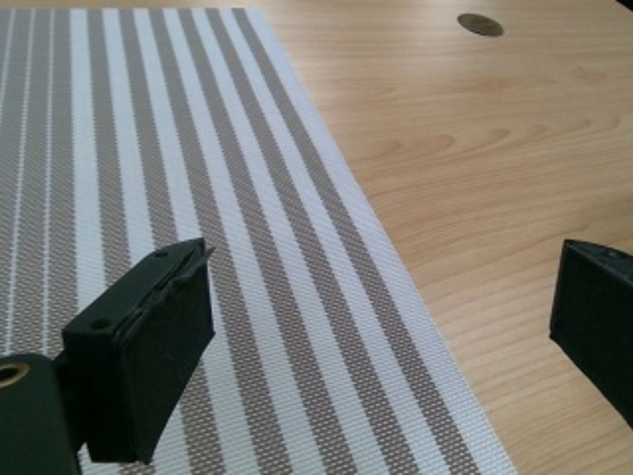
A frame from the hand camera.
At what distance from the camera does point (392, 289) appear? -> around 8.3 in
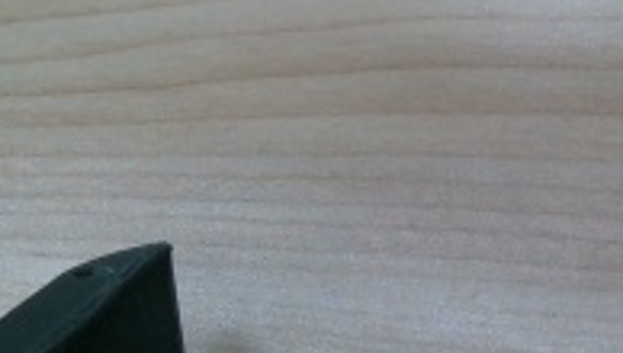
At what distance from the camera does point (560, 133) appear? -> around 4.4 in
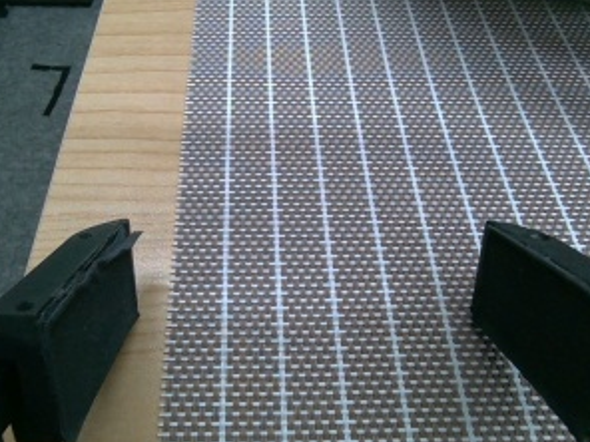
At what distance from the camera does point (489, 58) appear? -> around 5.8 in
